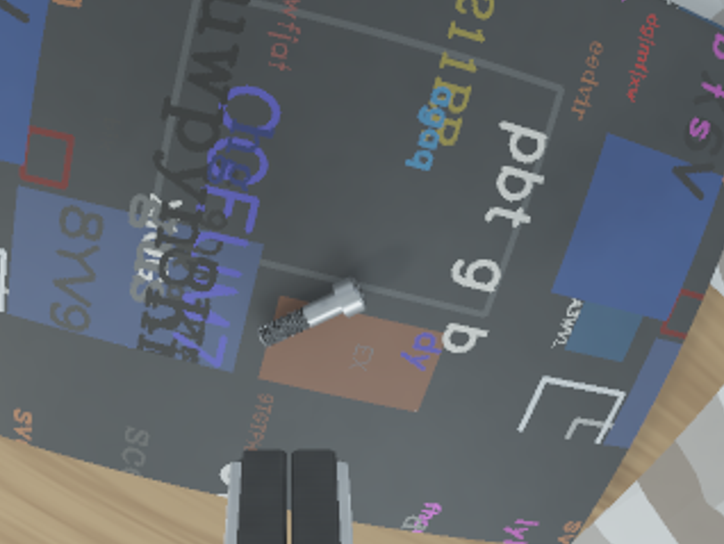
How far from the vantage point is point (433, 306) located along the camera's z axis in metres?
0.143

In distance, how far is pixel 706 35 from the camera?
125mm

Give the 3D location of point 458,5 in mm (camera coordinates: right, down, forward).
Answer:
(20, -52, 120)

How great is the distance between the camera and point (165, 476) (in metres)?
0.156

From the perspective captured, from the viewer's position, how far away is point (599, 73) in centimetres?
12.7

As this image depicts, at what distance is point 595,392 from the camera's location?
156mm

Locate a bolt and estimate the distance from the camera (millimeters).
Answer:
[315,312], 135 millimeters

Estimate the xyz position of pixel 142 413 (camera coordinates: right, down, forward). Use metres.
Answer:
(-0.052, 0.035, 0.149)

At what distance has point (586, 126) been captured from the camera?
0.131 metres

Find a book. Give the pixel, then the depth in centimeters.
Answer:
[265,151], 12.8 centimeters

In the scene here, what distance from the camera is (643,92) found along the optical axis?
0.129 meters

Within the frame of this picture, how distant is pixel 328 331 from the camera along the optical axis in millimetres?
144
